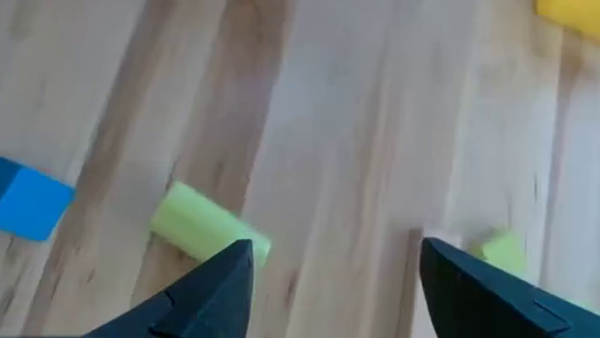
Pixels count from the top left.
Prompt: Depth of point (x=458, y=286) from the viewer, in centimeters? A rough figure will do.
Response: 8

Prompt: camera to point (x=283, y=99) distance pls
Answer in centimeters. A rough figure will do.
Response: 25

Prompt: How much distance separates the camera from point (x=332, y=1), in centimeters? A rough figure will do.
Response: 27

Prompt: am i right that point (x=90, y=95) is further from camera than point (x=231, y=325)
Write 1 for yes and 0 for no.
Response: 1

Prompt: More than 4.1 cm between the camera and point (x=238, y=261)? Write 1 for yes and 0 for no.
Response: 1

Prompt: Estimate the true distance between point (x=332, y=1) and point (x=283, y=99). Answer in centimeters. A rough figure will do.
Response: 8

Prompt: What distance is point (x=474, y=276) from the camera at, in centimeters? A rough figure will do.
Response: 8

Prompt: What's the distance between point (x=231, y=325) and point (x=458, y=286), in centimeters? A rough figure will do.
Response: 5

